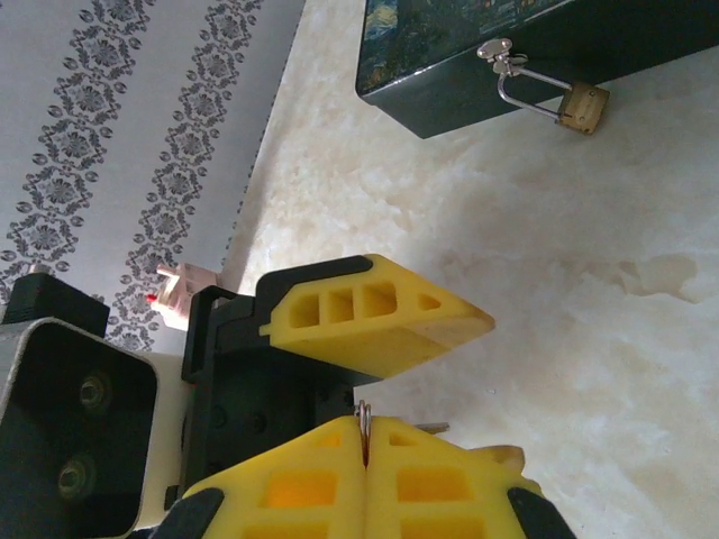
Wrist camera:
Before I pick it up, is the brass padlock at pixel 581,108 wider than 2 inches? no
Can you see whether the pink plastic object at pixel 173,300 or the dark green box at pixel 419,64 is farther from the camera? I think the pink plastic object.
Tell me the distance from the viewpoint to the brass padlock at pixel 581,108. 12 inches or so.
